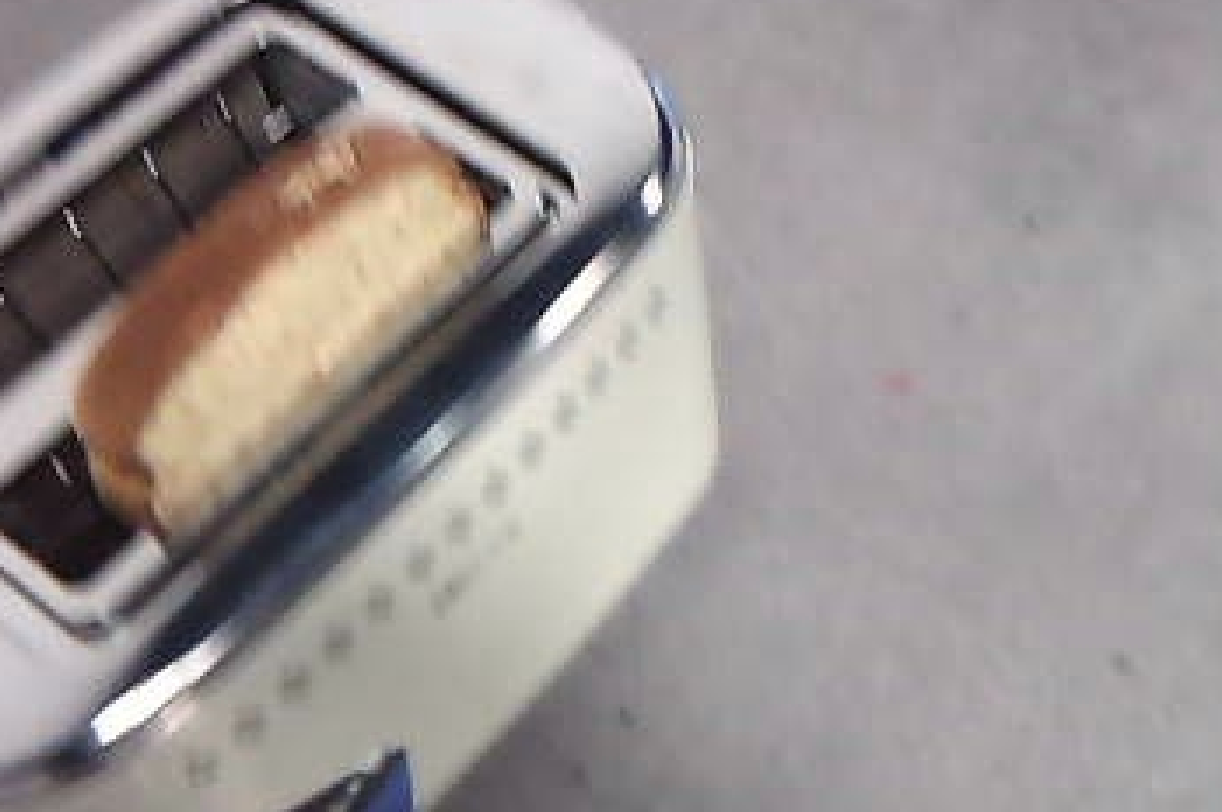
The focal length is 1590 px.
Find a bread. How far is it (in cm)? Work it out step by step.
Pixel: (274, 313)
Endpoints: (93, 478), (444, 150)
Span in the image = √((444 − 93)² + (478 − 150)²) = 480 px
Physical span ≈ 10.1 cm
Depth = focal length × physical span / span in the image = 1590 × 10.1 / 480 = 33.5 cm
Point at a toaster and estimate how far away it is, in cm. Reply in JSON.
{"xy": [484, 544], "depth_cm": 41.4}
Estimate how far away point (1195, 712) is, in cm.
52.7
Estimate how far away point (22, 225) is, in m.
0.404
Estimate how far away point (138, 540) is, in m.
0.355
